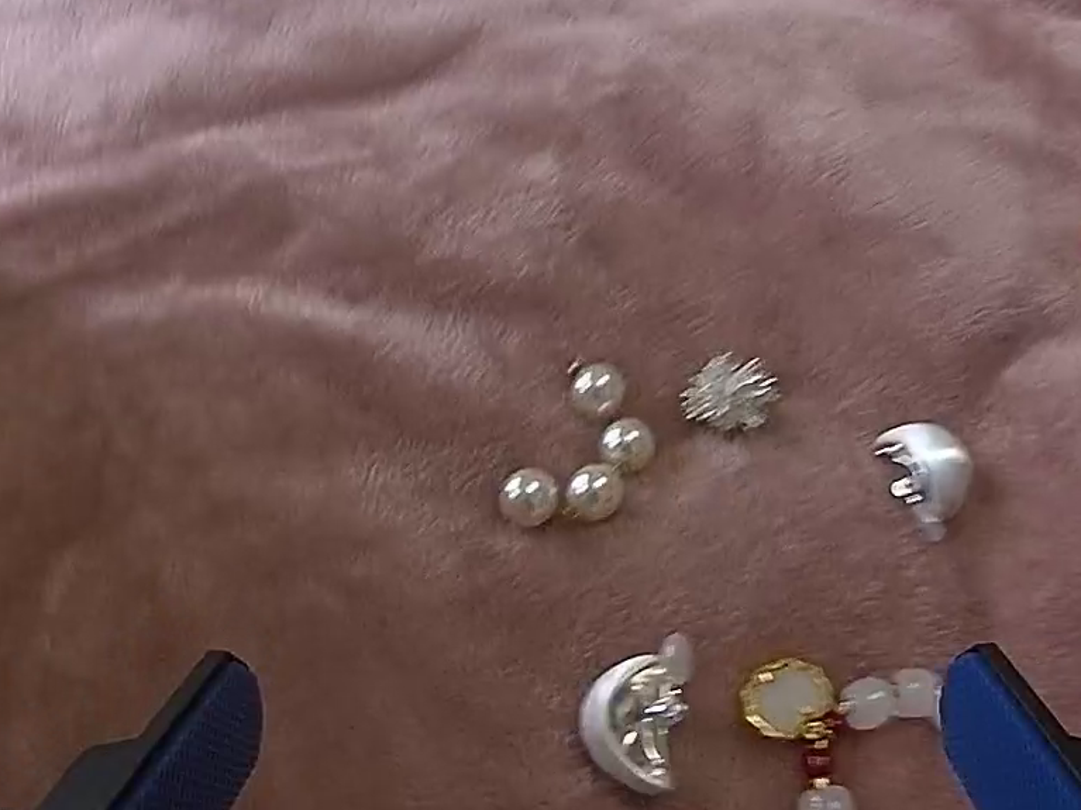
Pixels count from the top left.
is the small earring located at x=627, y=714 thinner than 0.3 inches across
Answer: No
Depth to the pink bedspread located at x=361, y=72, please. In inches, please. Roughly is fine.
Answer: Somewhere near 10 inches.
